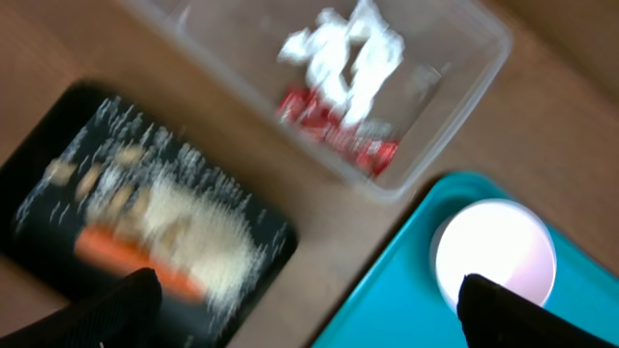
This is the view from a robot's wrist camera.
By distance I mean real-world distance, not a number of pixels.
The vector from pixel (574, 255) to pixel (558, 272) has a length of 2.5 cm.
From where the picture was taken, pixel (358, 250) is about 34.7 cm away.
The camera is separated from pixel (566, 217) by 36.2 cm.
The camera sees pixel (558, 272) at a depth of 35.4 cm.
